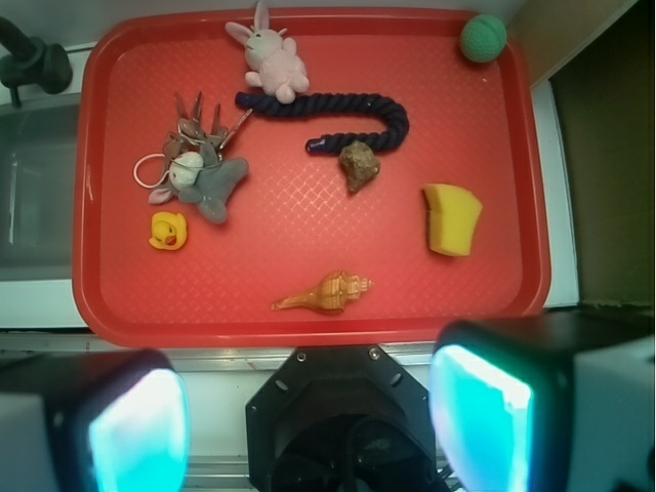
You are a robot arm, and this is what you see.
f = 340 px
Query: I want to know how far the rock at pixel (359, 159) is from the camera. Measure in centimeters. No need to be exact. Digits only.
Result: 26
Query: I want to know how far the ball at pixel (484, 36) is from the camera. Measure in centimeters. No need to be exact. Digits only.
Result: 28
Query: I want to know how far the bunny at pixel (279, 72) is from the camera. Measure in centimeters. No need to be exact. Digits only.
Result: 27
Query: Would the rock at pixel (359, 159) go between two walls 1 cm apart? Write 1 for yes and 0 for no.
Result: 0
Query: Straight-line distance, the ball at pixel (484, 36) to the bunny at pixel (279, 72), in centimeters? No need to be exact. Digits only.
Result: 18
